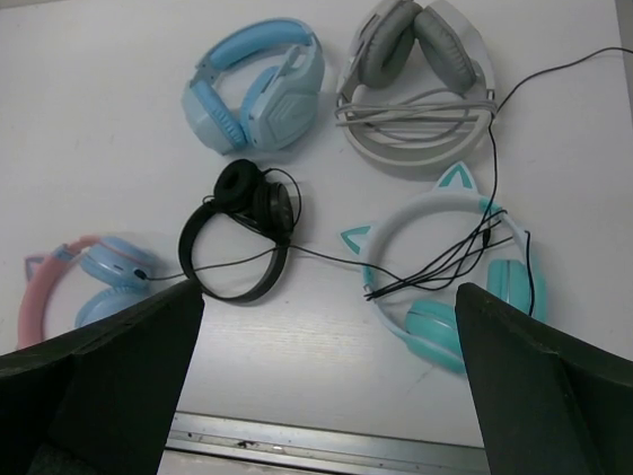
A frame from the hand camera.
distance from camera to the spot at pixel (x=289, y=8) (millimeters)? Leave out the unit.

700

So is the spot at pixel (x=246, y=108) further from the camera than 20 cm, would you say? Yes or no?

yes

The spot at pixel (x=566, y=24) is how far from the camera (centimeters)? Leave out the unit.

55.6

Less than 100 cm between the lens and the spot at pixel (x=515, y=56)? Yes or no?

yes

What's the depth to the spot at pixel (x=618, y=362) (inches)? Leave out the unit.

3.1

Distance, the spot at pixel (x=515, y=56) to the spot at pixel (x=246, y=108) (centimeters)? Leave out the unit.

35.5

